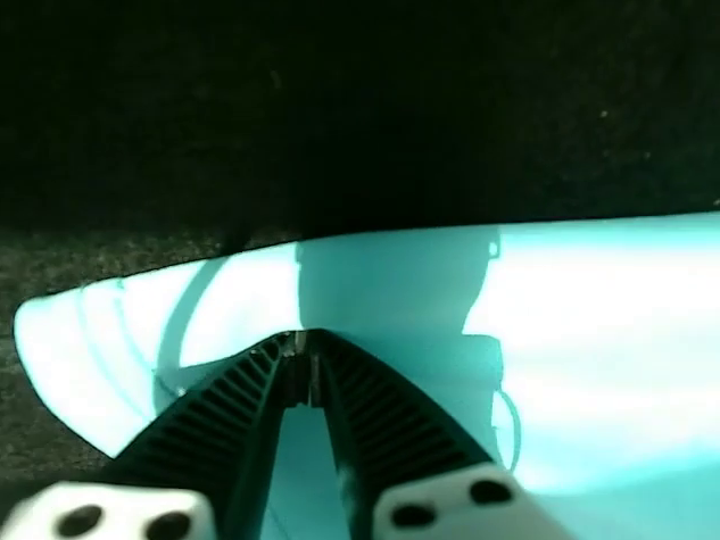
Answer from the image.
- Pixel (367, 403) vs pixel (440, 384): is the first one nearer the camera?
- Yes
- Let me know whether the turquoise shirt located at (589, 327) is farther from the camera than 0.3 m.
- No
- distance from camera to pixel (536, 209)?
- That's 0.115 m.
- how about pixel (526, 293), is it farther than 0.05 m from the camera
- Yes
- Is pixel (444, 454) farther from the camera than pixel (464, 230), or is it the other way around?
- I think pixel (464, 230).
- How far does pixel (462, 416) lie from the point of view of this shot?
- Maybe 0.136 m.
